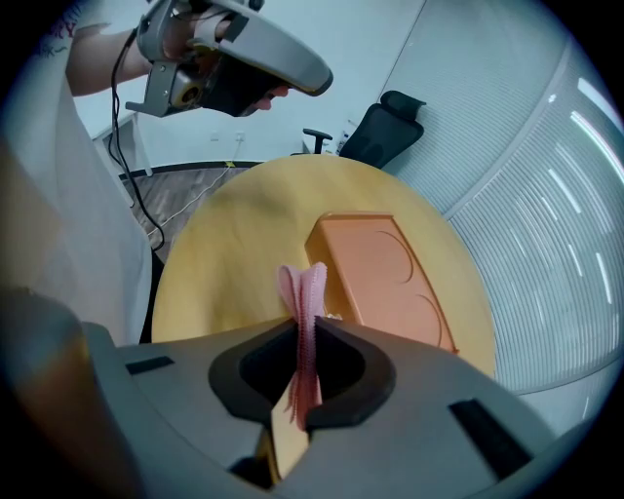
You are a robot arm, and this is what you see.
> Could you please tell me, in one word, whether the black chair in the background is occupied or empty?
Empty
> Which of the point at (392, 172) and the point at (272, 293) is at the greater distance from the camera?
The point at (392, 172) is further away.
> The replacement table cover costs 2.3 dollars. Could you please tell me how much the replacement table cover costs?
The replacement table cover costs 2.3 dollars.
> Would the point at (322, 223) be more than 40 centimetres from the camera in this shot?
no
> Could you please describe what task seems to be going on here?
A pink cloth seems to be being picked up or moved with the gripper over a round table.
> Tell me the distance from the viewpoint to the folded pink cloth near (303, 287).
About 10.4 centimetres from the camera.
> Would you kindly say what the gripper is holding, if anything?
The gripper is holding a piece of pink cloth.
